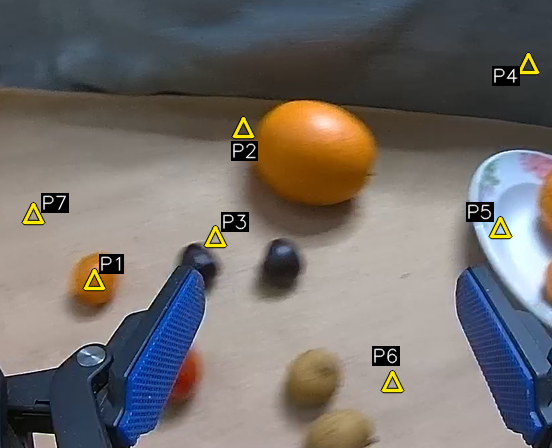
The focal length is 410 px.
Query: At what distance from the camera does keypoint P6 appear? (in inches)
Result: 7.9 in
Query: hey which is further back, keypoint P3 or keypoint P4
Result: Keypoint P4
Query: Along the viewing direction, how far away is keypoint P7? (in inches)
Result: 9.2 in
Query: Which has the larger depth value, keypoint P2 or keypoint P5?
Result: Keypoint P2
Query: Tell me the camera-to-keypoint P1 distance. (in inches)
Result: 8.0 in
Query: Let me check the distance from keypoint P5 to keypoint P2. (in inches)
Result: 8.0 in
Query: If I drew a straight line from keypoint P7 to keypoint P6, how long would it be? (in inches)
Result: 9.2 in
